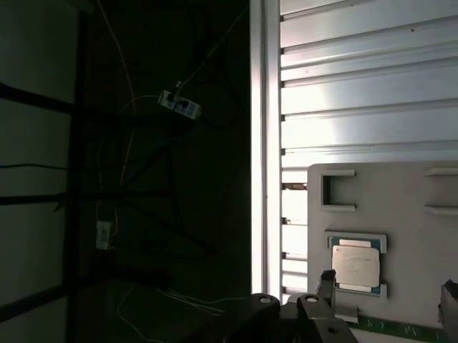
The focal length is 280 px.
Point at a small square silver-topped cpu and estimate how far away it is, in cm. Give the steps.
Pixel: (355, 264)
Edges: (332, 266), (379, 266)
Size in pixels = 379 − 332 = 47 px
Real size ≈ 4.4 cm
Depth = focal length × real size / size in pixels = 280 × 4.4 / 47 = 26.2 cm
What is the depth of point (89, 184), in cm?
179.7
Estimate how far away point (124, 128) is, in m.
1.75
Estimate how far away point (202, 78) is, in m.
1.43
